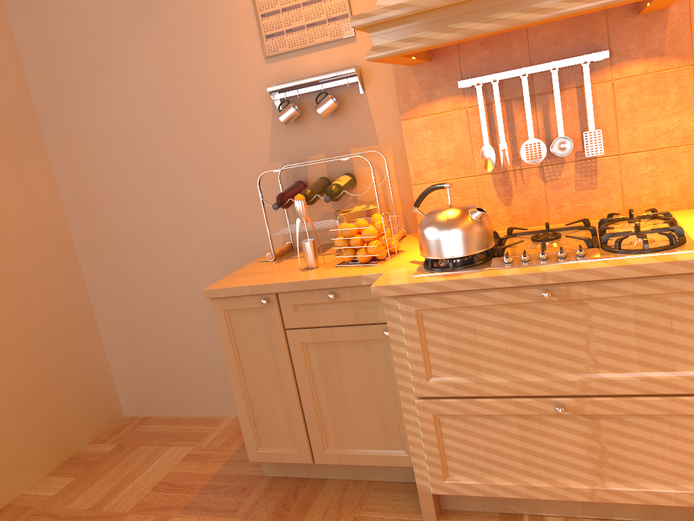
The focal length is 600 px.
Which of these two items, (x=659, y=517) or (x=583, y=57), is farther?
(x=583, y=57)

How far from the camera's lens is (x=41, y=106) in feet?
10.1

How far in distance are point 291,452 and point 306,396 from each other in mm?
269

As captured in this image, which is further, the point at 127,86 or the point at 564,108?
the point at 127,86

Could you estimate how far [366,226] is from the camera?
7.25ft

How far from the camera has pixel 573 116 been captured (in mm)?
2124

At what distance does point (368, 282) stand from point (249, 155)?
3.43 ft

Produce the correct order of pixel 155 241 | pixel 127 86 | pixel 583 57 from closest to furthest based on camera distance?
1. pixel 583 57
2. pixel 127 86
3. pixel 155 241

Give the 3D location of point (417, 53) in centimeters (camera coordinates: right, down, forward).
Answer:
(24, -70, 204)

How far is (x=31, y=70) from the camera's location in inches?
120

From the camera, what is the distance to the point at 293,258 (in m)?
2.54

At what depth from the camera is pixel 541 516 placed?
201 centimetres

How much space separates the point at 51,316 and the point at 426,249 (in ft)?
7.04

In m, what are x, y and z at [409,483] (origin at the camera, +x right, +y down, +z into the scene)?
(0.24, 0.86, 2.33)

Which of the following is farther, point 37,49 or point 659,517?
point 37,49

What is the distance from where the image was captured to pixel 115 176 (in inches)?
120

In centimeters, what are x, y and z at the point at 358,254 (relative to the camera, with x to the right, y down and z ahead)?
(4, -2, 218)

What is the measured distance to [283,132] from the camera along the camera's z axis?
267 centimetres

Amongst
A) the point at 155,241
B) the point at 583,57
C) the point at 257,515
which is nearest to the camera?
the point at 583,57

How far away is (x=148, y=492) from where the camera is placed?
263 centimetres

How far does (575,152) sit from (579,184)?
0.12m

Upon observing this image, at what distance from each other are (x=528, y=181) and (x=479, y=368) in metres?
0.78

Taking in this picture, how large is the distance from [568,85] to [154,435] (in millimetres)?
2583
